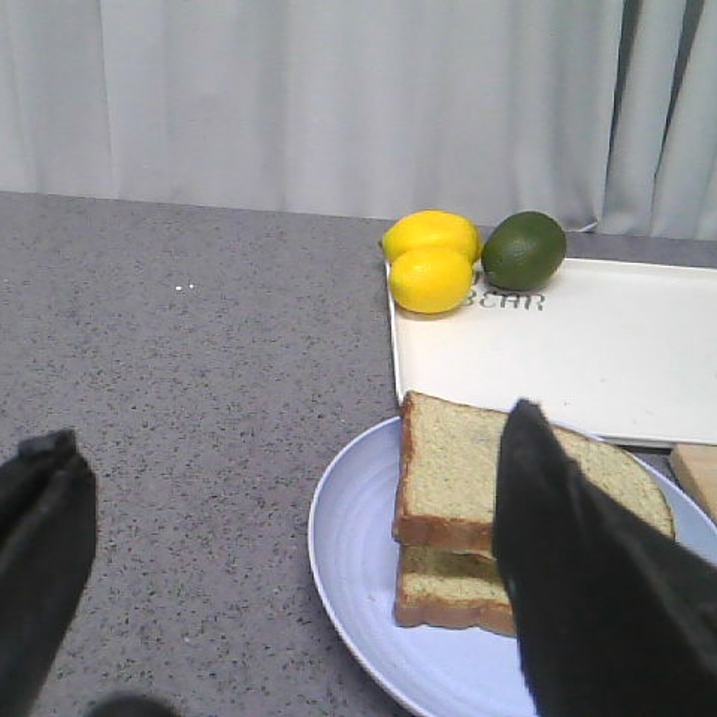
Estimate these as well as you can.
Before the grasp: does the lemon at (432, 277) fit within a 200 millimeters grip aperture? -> Yes
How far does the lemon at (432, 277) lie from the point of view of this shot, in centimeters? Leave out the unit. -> 59.7
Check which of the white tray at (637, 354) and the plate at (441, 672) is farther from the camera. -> white tray
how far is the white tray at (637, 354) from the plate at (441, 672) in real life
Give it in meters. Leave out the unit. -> 0.344
